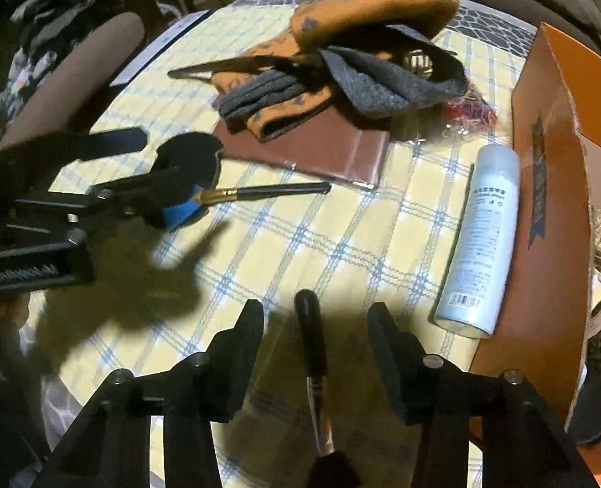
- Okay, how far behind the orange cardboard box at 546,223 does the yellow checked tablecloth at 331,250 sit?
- Looks like 6.7 centimetres.
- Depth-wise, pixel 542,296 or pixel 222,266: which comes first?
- It looks like pixel 542,296 is nearer.
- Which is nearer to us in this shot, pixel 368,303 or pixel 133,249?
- That's pixel 368,303.
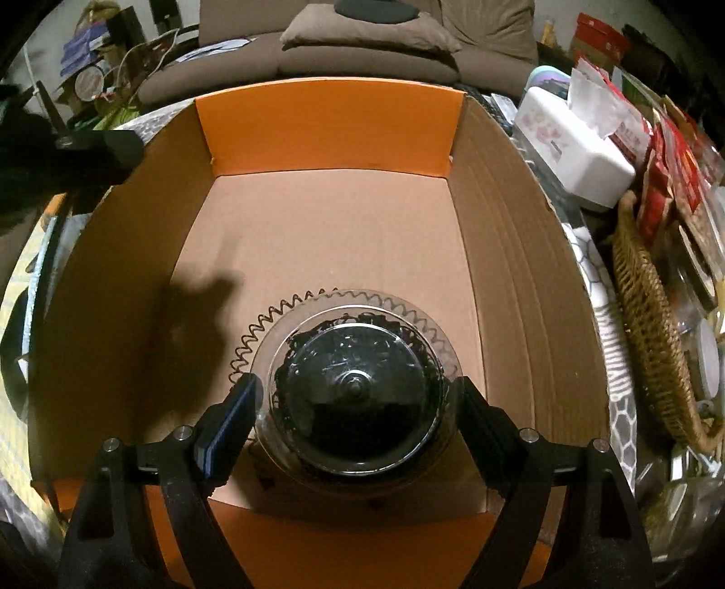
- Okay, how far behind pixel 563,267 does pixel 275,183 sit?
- Looks like 13.0 centimetres.
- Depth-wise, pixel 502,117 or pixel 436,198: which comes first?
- It looks like pixel 436,198 is nearer.
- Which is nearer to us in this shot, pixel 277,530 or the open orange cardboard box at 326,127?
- That's pixel 277,530.
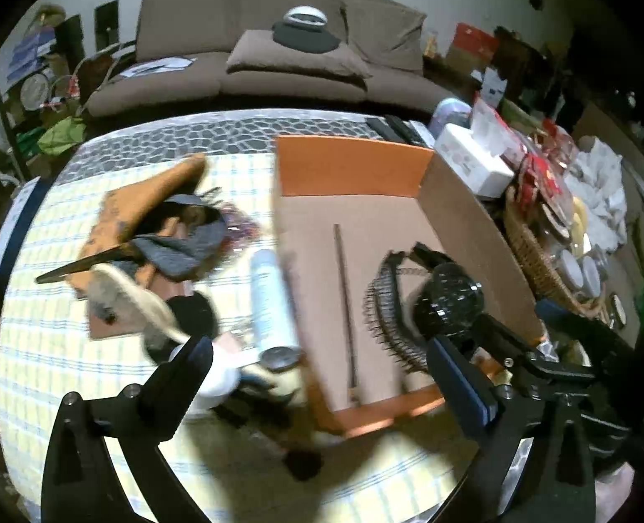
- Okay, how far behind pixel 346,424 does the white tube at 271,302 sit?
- Looks like 6.4 centimetres.
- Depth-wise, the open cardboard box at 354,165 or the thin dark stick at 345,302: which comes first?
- It looks like the thin dark stick is nearer.
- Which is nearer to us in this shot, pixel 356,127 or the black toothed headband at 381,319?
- That's the black toothed headband at 381,319.
